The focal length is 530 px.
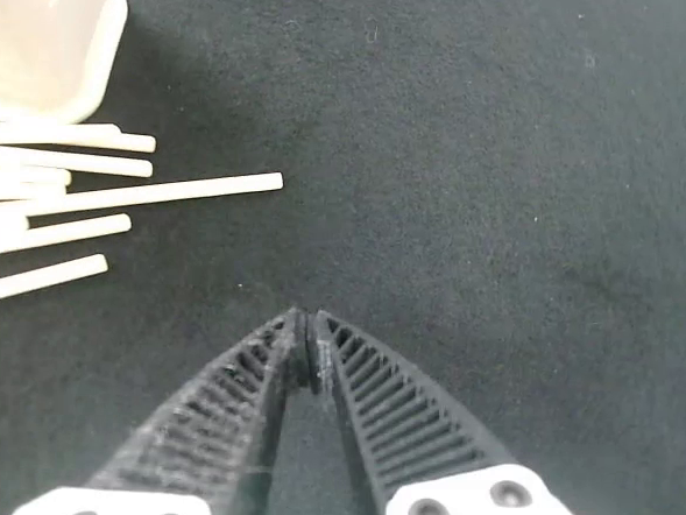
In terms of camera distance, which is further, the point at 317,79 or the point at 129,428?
the point at 317,79

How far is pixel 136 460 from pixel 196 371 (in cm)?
8.0

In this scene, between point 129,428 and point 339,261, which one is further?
point 339,261

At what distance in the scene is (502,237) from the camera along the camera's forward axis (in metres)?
0.198

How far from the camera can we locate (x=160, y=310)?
0.168 m

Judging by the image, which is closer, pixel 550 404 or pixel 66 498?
pixel 66 498

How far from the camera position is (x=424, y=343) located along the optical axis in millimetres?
179

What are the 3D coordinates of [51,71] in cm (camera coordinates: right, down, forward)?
(-9.1, -5.8, 16.7)

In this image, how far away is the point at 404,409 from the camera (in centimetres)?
9.7

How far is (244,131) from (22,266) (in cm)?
8.5

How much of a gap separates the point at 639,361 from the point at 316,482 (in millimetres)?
122

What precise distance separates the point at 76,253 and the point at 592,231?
0.185m

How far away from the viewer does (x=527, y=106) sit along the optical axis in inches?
8.71

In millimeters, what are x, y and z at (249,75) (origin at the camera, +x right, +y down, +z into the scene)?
(-36, -70, 204)

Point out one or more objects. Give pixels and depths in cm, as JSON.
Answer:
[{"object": "basket", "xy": [41, 46], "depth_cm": 15.8}]

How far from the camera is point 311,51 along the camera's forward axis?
21.3 centimetres

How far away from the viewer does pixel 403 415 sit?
9.6 centimetres

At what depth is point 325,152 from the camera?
19.8cm
